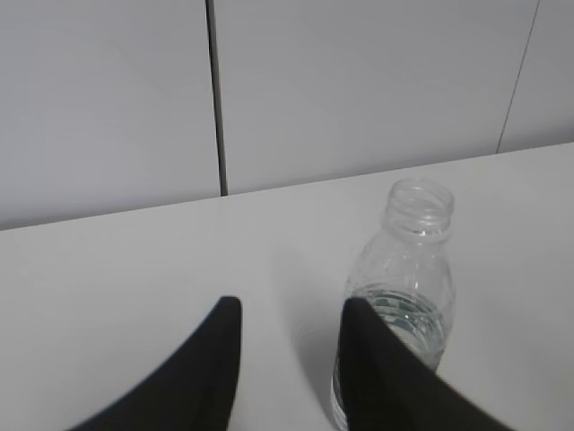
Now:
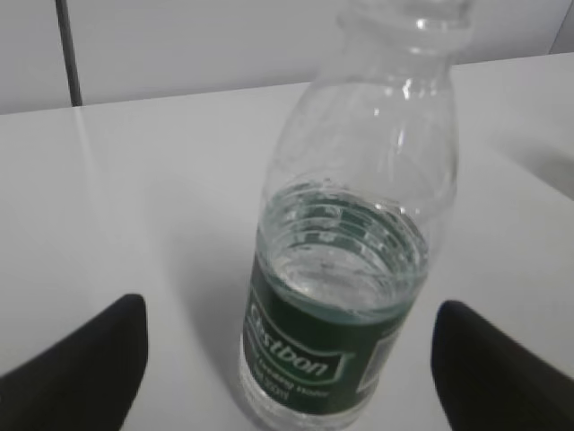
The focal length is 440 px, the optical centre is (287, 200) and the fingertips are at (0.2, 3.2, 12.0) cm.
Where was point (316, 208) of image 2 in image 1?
[381, 300]
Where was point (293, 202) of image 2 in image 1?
[366, 295]
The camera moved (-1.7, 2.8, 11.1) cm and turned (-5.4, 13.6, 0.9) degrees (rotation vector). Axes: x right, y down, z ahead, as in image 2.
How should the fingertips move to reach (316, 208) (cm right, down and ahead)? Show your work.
Same point in image 1: (381, 300)
Lens distortion: small
Without the rotation = (381, 300) rotated by (5.4, -13.6, -0.9) degrees = (276, 255)
Parallax in y = 255 - 208 = 47 px
Pixels from centre = 255 - 200 = 55 px
Depth = (focal length * move down - pixels from centre * move ahead) / parallax = (440 * 2.8 - 55 * 11.1) / 47 = (1232 - 610.5) / 47 = 621.5 / 47 = 13.2 cm
Right of the camera = (x - centre x) * depth / focal length = (316 - 287) * 13.2 / 440 = 0.9 cm
Down from the camera = (y - centre y) * depth / focal length = (208 - 200) * 13.2 / 440 = 0.2 cm
Offset = (right, down, depth) - fingertips = (0.9, 0.2, 13.2) - (0.2, 3.2, 12.0) = (0.7, -3.0, 1.2) cm
If I closed now, would that point be between the fingertips? no
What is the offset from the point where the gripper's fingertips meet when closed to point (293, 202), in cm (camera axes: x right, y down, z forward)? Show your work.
Same point in image 1: (366, 295)
Lens distortion: small
Without the rotation = (366, 295) rotated by (5.4, -13.6, -0.9) degrees = (261, 251)
Parallax in y = 251 - 202 = 49 px
Pixels from centre = 251 - 200 = 51 px
Depth = (focal length * move down - pixels from centre * move ahead) / parallax = (440 * 2.8 - 51 * 11.1) / 49 = (1232 - 566.1) / 49 = 665.9 / 49 = 13.6 cm
Right of the camera = (x - centre x) * depth / focal length = (293 - 287) * 13.6 / 440 = 0.2 cm
Down from the camera = (y - centre y) * depth / focal length = (202 - 200) * 13.6 / 440 = 0.1 cm
Offset = (right, down, depth) - fingertips = (0.2, 0.1, 13.6) - (0.2, 3.2, 12.0) = (0.0, -3.1, 1.6) cm
If I closed now, would that point be between the fingertips? no
